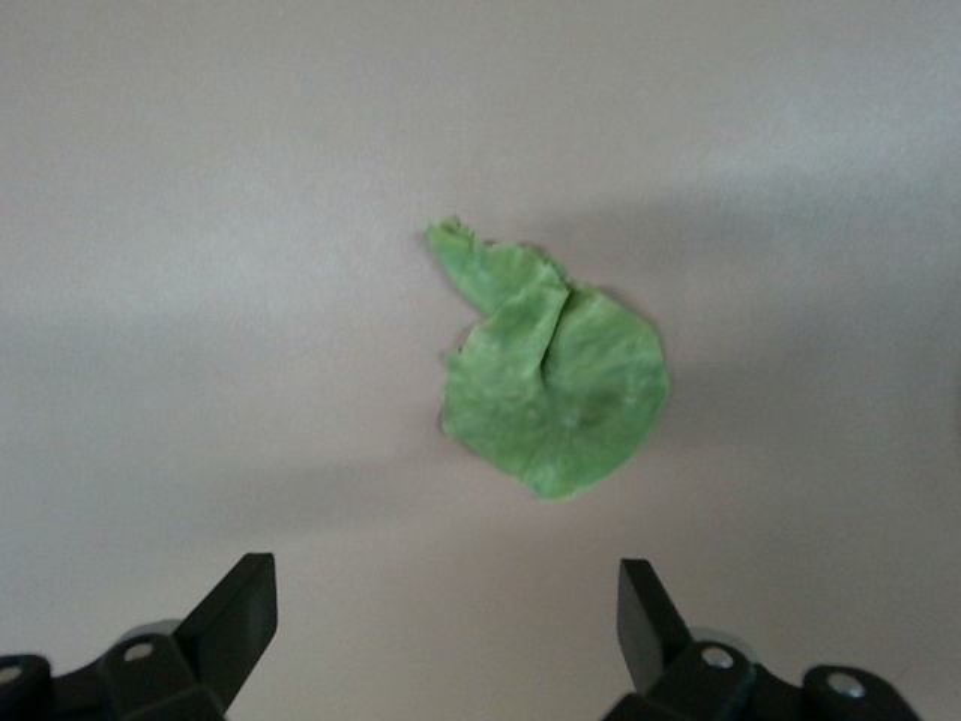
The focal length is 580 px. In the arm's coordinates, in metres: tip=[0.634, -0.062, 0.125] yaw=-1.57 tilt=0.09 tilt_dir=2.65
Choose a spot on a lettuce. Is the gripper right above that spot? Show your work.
Lettuce: pixel (553, 376)
Spot straight below the gripper: (475, 450)
Gap right in the image ≈ 0.039 m
Gap up in the image ≈ 0.036 m
Image right, in the arm's axes = (cos(yaw), sin(yaw)) = (cos(-1.57), sin(-1.57)) = (0.001, -1.000)
Image up, in the arm's axes = (-sin(yaw), cos(yaw)) = (1.000, 0.001)
Move = gap right × image right + gap up × image up = 0.039 × (0.001, -1.000) + 0.036 × (1.000, 0.001) = (0.036, -0.039) m
Target = tip + move = (0.634, -0.062) + (0.036, -0.039) = (0.670, -0.101) m
Length of the move = √(0.036² + (-0.039)²) = 0.053 m
Lined up (within 0.02 m)? 0.053 ≥ 0.02, so no
